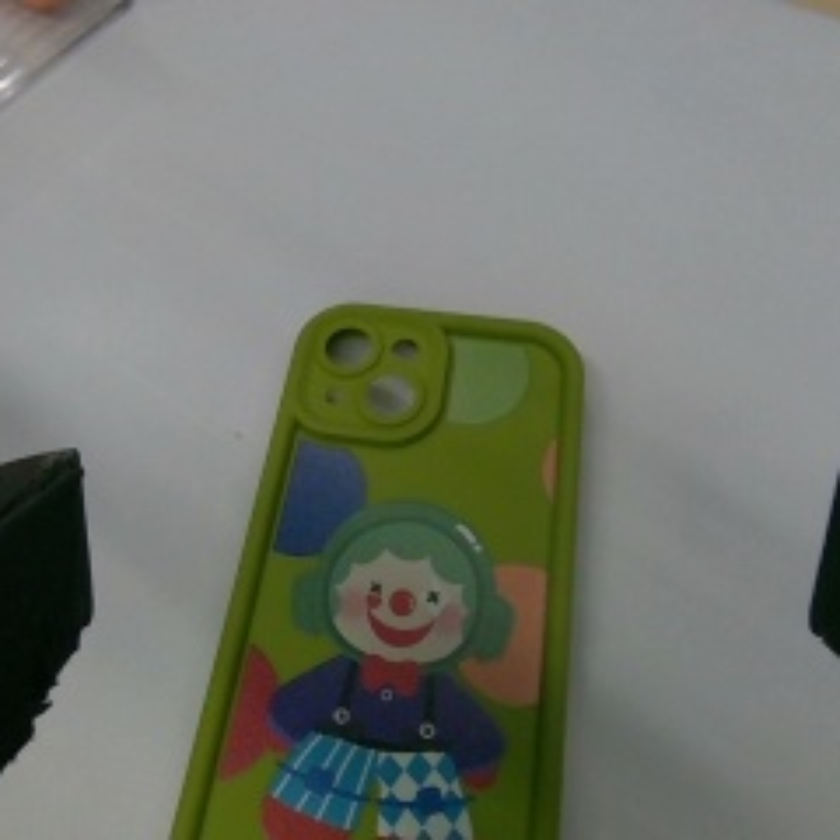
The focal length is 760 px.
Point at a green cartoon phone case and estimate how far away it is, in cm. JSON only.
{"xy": [383, 726], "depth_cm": 15.8}
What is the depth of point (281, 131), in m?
0.258
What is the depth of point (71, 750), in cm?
17.2
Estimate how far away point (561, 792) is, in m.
0.150
